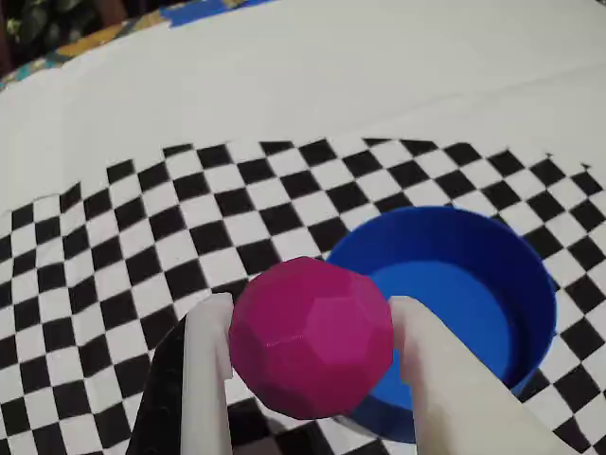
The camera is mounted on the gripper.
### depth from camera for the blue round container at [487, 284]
0.251 metres.

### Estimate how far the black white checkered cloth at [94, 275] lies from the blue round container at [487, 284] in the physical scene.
0.210 metres.

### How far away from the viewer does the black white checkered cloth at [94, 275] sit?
0.256 metres.

